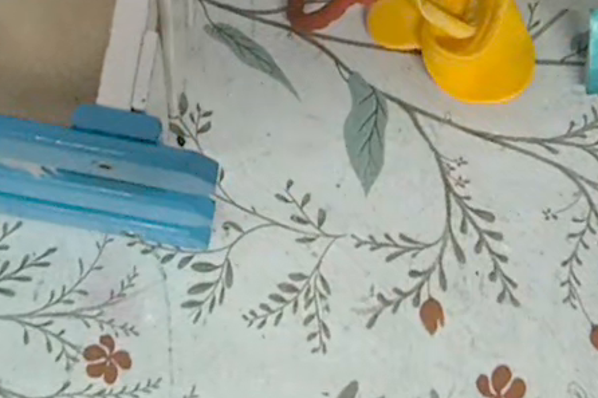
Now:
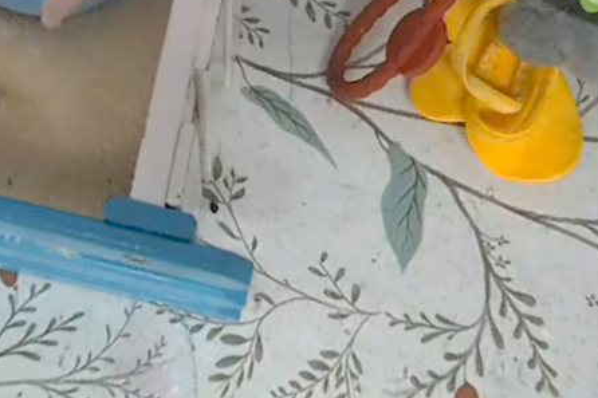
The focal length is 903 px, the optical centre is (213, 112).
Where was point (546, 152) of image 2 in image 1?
[499, 73]
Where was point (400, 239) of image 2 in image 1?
[362, 164]
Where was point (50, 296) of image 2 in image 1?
[22, 234]
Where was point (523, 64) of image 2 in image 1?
out of view
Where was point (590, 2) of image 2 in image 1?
out of view
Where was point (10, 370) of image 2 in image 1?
out of view
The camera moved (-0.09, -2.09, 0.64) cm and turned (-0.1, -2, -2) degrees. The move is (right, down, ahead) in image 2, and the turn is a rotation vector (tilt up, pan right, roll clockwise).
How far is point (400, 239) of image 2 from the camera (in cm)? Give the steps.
Match in image 1: (362, 164)
Lens distortion: small, but non-square pixels can throw off triangulation
Depth by eye ≈ 29.5 cm
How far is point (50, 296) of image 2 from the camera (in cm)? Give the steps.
Match in image 1: (22, 234)
Lens distortion: small, but non-square pixels can throw off triangulation
Depth by eye ≈ 29.3 cm
